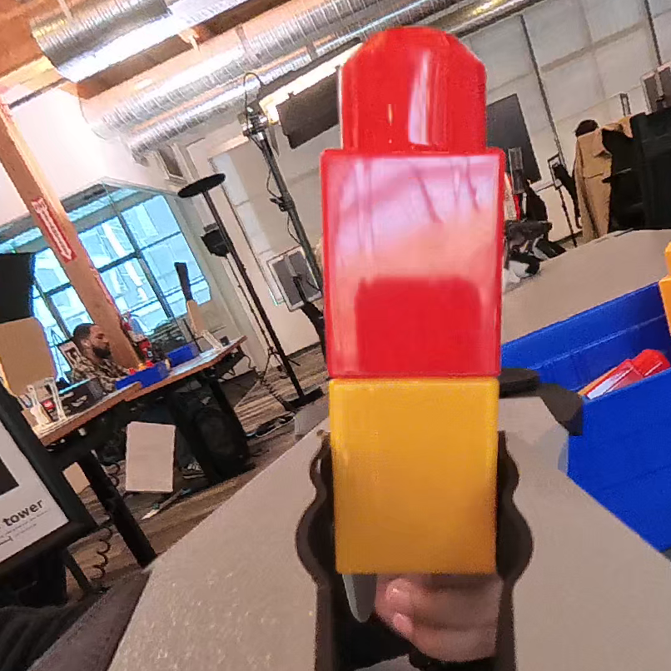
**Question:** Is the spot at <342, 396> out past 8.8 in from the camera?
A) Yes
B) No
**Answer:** B

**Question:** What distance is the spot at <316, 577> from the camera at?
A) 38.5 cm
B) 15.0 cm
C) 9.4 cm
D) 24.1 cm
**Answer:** C

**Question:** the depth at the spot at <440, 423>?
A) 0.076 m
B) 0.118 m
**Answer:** B

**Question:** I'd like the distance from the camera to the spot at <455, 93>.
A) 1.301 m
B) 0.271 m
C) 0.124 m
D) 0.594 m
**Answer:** C

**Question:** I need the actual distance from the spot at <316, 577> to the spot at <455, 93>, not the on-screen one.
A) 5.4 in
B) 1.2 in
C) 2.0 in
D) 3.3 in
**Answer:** D

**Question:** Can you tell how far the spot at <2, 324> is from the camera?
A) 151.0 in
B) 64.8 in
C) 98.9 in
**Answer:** C

